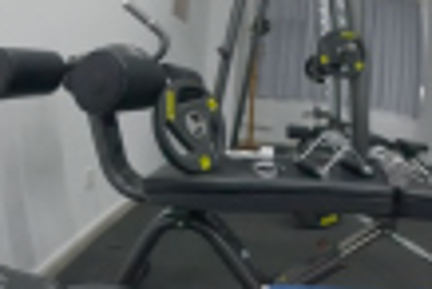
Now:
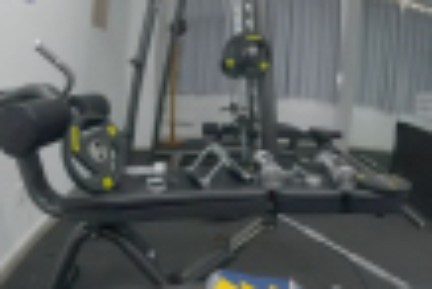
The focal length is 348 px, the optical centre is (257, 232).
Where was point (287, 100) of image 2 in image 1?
[368, 111]
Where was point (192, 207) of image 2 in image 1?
[304, 200]
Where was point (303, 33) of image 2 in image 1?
[385, 43]
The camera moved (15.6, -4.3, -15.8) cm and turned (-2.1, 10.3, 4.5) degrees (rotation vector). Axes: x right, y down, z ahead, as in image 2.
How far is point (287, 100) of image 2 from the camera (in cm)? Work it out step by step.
In image 1: (368, 111)
Lens distortion: too large to triangulate
Estimated depth: about 473.3 cm
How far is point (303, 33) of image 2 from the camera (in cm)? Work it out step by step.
In image 1: (385, 43)
Lens distortion: too large to triangulate
Estimated depth: about 430.9 cm
